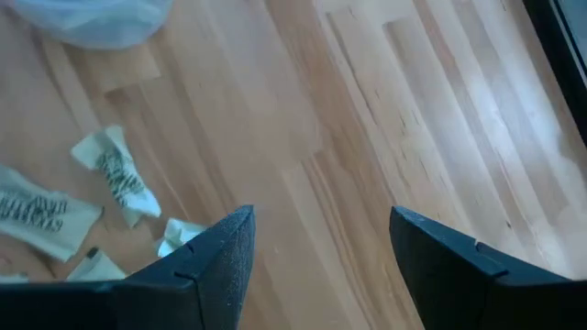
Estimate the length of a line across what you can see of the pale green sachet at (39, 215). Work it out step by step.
Actual size ≈ 2.7 cm
Endpoints: (28, 242), (49, 191)
Apparent size = √((49 − 28)² + (242 − 191)²) = 55 px
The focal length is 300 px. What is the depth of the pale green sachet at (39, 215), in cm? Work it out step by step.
Depth = focal length × actual size ÷ apparent size = 300 × 2.7 ÷ 55 = 14.7 cm
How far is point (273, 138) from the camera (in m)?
0.208
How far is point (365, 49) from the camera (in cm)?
24.2
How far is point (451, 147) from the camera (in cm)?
25.9
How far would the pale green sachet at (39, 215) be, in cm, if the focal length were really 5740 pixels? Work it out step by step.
Depth = focal length × actual size ÷ apparent size = 5740 × 2.7 ÷ 55 = 281.8 cm
